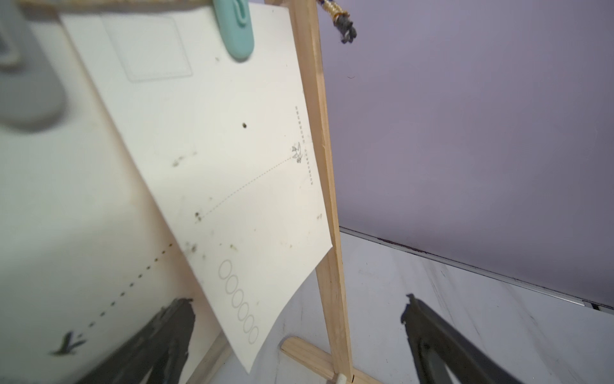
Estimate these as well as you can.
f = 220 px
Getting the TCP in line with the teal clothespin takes 1.1 inches to the left and 4.2 inches up.
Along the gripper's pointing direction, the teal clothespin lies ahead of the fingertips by 1.8 inches.
